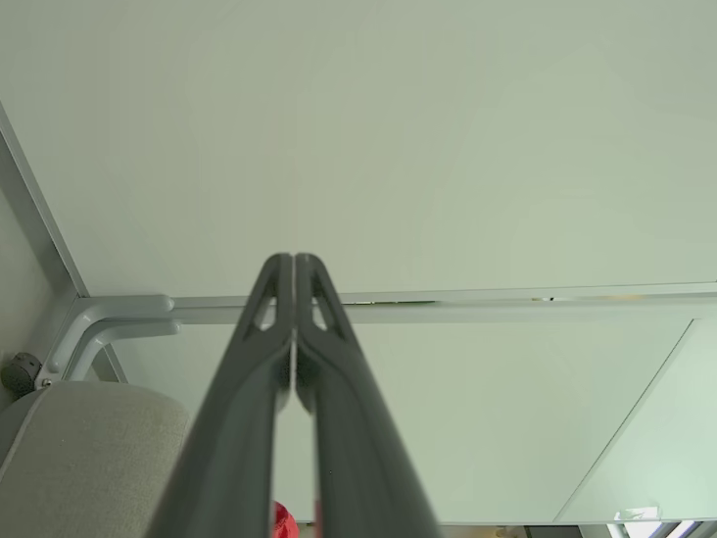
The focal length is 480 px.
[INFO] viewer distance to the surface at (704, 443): 1233 mm
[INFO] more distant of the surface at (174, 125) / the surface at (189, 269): The surface at (189, 269)
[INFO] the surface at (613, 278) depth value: 861 mm
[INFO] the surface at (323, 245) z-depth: 773 mm
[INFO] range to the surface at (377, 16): 548 mm
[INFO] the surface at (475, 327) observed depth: 913 mm
